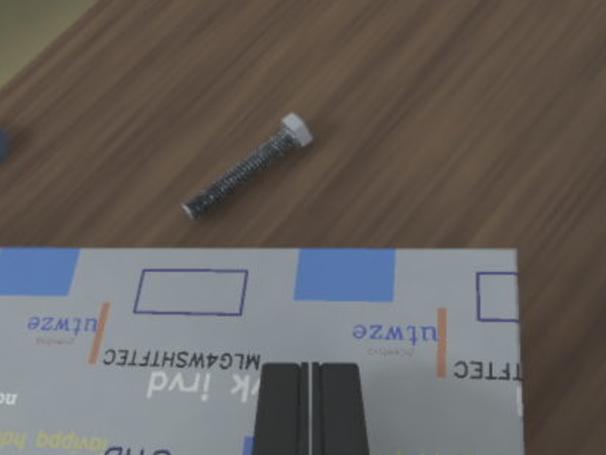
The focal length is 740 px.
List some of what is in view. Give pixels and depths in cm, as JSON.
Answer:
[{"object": "box", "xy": [151, 406], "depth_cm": 19.5}, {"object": "bolt", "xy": [252, 166], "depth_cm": 26.7}]

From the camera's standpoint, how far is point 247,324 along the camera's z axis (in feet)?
0.662

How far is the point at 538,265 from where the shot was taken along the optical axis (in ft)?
0.777

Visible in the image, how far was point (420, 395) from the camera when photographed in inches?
7.21

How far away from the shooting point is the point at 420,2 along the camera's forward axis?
0.994 ft

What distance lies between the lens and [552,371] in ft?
0.719

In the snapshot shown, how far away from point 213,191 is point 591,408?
0.143 m

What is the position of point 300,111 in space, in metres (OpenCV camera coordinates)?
(-0.001, -0.045, 0.287)

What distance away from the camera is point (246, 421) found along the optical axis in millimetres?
188

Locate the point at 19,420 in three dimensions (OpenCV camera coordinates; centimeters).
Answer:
(-7.7, 5.3, 20.0)

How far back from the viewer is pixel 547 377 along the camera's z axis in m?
0.219

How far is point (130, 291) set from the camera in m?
0.214
